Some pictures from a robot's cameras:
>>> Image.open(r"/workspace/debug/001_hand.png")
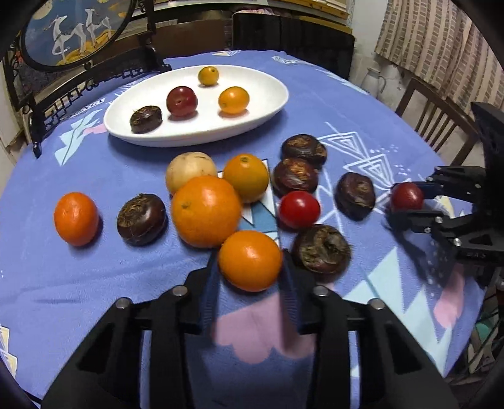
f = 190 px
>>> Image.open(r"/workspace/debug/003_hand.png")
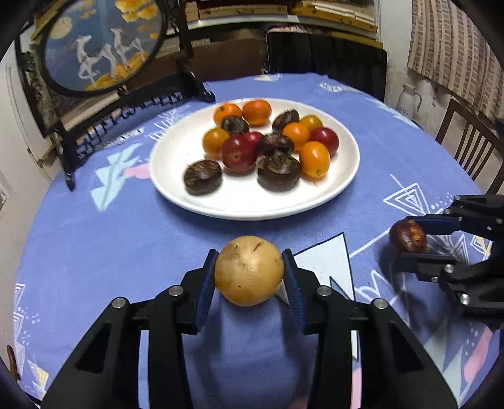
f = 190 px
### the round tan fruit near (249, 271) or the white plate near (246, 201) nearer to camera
The round tan fruit.

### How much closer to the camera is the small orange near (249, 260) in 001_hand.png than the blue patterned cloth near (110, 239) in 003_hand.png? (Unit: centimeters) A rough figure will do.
8 centimetres.

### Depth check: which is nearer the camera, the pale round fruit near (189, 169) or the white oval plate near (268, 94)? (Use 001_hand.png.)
The pale round fruit.

